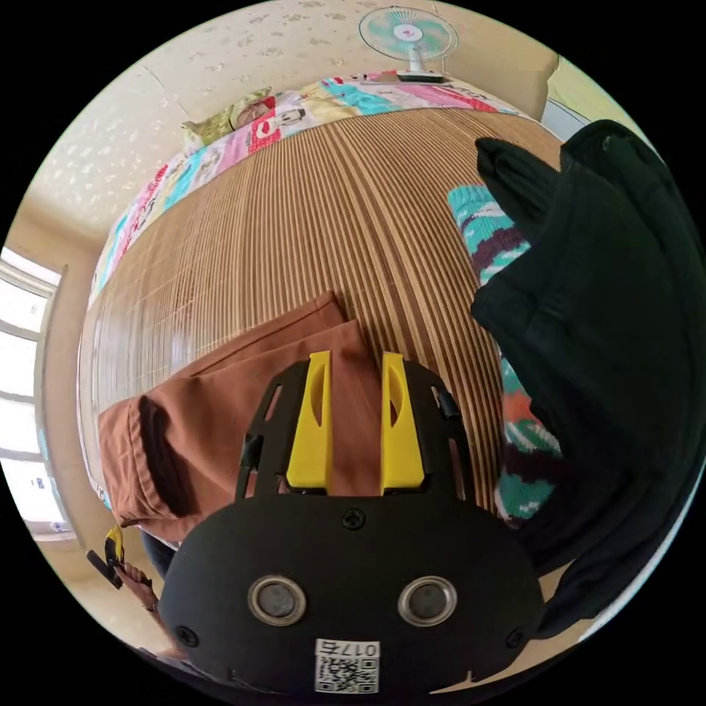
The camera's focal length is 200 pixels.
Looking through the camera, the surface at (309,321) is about 23.4 centimetres away.
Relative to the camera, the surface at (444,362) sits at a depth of 20.6 centimetres.
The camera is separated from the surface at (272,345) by 23.7 centimetres.
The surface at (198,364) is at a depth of 25.7 centimetres.
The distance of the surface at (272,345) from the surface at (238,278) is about 14.2 centimetres.
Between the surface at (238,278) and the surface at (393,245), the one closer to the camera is the surface at (393,245).
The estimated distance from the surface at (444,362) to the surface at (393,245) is 15.9 centimetres.
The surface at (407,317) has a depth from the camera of 22.2 centimetres.
